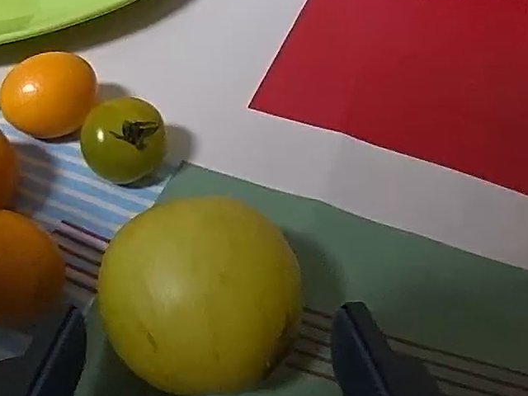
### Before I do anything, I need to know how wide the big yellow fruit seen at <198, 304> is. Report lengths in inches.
1.8 in, roughly.

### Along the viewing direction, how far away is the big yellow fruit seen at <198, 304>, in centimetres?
About 10.2 cm.

